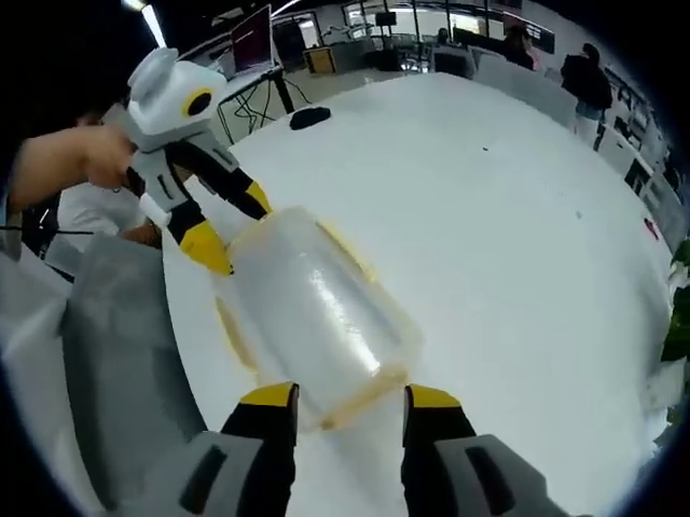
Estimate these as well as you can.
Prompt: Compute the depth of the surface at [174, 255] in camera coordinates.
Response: 0.322 m

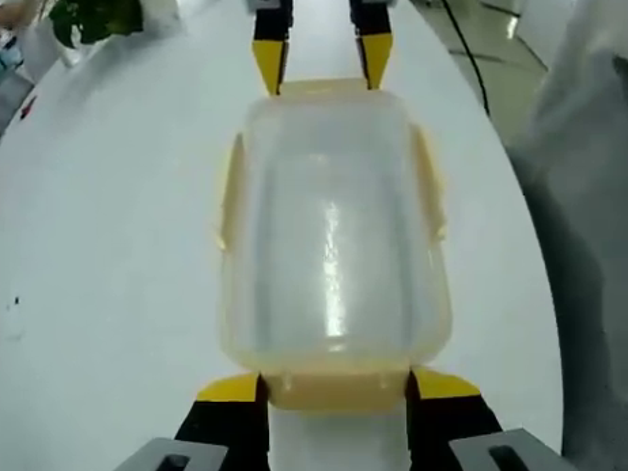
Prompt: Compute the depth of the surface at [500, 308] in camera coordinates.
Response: 0.181 m

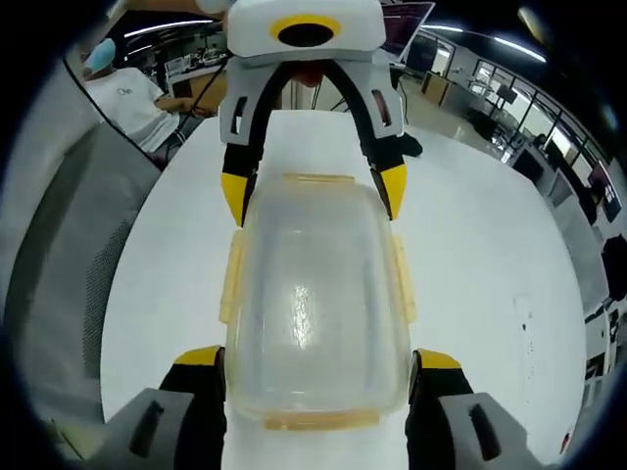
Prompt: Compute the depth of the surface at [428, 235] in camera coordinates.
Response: 0.243 m

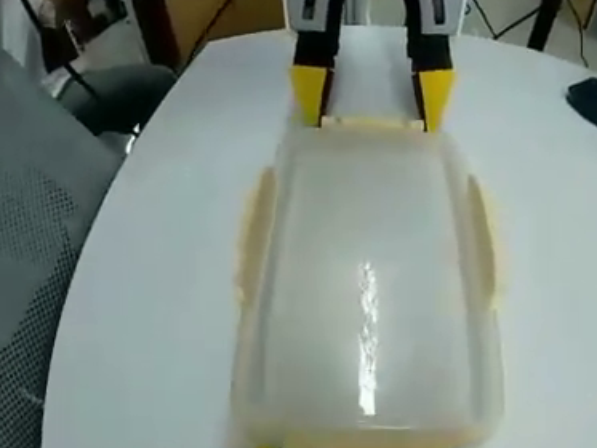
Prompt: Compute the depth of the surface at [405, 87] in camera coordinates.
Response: 0.251 m

